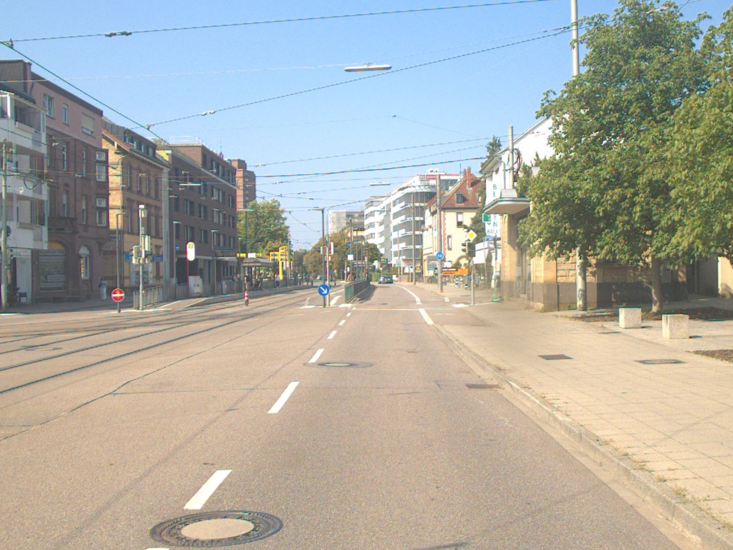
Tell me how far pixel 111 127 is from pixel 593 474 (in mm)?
77029

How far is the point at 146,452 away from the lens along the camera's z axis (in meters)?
8.01

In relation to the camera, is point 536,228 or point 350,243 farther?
point 350,243

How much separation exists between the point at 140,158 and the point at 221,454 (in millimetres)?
75452

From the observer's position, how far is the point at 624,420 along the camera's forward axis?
341 inches

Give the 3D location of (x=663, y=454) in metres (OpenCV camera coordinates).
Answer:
(2.44, 1.41, 6.97)

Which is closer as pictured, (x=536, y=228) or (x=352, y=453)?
(x=352, y=453)

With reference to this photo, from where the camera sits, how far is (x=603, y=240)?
25313 millimetres

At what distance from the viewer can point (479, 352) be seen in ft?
56.0

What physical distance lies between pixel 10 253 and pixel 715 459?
45606 millimetres

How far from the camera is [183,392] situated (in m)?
12.3

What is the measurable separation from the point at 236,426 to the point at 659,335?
1346 centimetres

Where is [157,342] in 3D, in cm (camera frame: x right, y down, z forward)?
(-539, 167, 2258)

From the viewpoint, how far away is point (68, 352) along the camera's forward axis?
20.0 m

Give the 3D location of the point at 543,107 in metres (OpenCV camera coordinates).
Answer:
(5.73, -5.18, 27.60)

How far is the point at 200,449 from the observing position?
319 inches

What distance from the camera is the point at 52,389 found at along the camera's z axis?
1318 centimetres

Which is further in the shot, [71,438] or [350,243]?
[350,243]

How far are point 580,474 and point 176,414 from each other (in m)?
5.28

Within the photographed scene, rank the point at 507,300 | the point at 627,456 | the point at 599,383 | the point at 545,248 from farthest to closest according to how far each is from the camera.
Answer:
the point at 507,300, the point at 545,248, the point at 599,383, the point at 627,456

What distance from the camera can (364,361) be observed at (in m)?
16.1

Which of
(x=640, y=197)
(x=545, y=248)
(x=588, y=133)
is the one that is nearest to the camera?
(x=640, y=197)

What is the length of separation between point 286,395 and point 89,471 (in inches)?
180
